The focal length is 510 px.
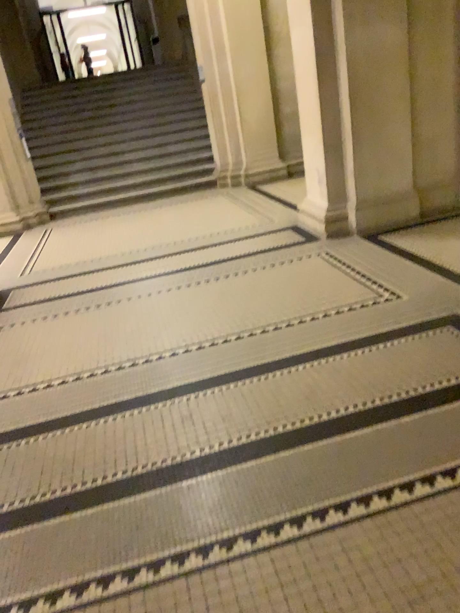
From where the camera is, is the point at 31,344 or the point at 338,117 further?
the point at 338,117

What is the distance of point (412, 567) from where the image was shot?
1479mm

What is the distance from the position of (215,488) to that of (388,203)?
3.39m

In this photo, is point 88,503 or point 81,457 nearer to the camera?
point 88,503

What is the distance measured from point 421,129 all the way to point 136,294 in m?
2.85

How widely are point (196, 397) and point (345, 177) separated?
272cm

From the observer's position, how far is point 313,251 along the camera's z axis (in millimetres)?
4504

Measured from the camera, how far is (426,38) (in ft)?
13.9

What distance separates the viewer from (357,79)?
4.11 m

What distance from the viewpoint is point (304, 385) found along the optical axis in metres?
2.49

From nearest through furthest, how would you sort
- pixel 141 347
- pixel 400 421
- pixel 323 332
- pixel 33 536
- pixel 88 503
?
pixel 33 536
pixel 88 503
pixel 400 421
pixel 323 332
pixel 141 347

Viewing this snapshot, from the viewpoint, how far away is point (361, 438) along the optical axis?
6.73 feet

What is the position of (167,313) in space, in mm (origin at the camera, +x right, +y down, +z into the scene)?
(-439, 100, 3656)

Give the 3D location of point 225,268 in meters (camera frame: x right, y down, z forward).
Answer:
(-0.03, -0.28, 4.45)

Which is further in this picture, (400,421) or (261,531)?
(400,421)

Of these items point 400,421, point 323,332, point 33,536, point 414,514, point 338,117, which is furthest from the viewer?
point 338,117

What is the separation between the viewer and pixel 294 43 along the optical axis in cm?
426

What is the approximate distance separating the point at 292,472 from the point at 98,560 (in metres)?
0.75

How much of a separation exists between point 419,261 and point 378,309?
36.3 inches

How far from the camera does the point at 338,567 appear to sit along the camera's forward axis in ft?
4.98

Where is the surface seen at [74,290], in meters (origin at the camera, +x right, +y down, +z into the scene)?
(-1.38, -0.09, 4.56)

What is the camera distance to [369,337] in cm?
284

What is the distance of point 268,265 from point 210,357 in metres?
1.59
